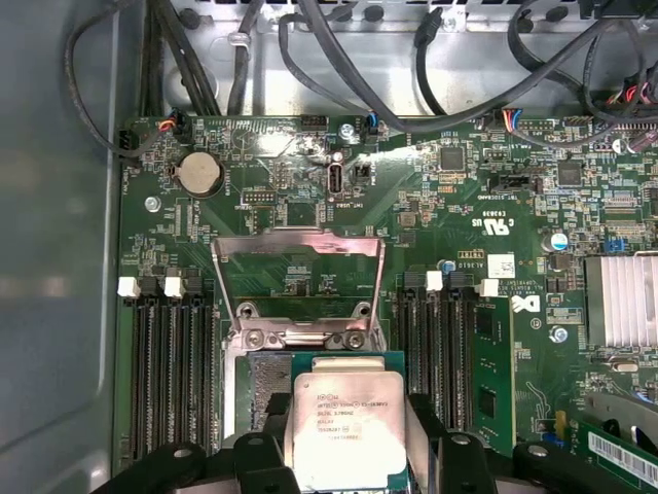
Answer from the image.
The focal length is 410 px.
the chip at 349,422 z distance from camera (centimetres): 15.5
camera depth of the socket at 269,382 (centimetres): 18.8
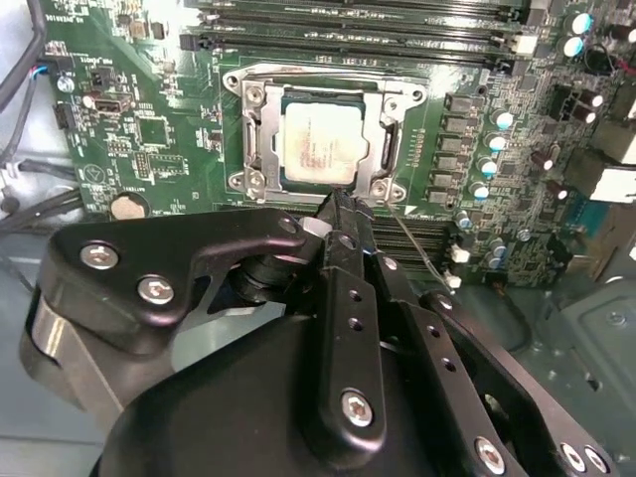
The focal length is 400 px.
the thin locking lever at 426,260 z distance from camera (centimetres): 24.5
camera depth of the surface at 610,178 (centimetres): 18.9
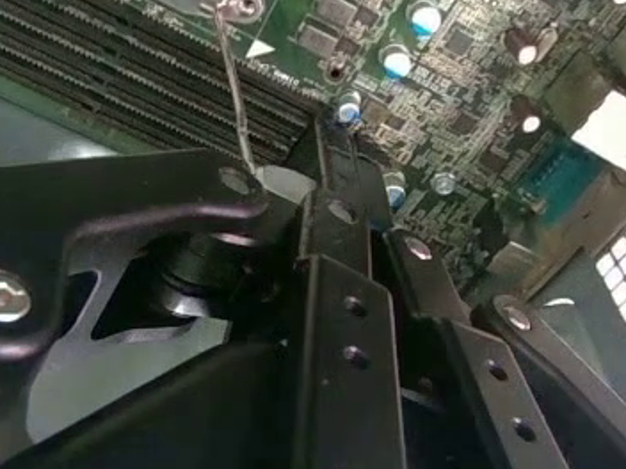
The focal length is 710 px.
the surface at 342,196 z distance from camera (centimetres): 12.7
camera depth of the surface at 248,393 (centimetres): 8.0
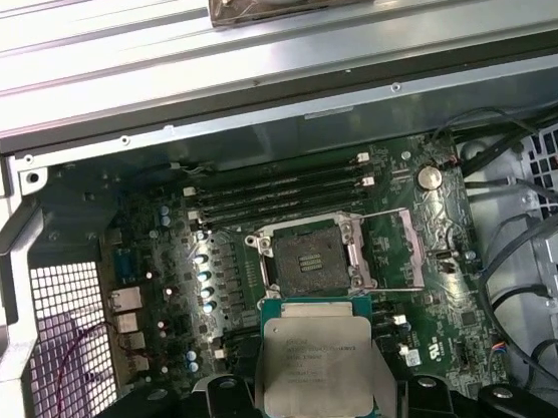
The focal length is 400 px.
the cpu cover at 391,248 z distance from camera (centimetres): 33.6
camera depth of the surface at 92,261 (centimetres): 30.8
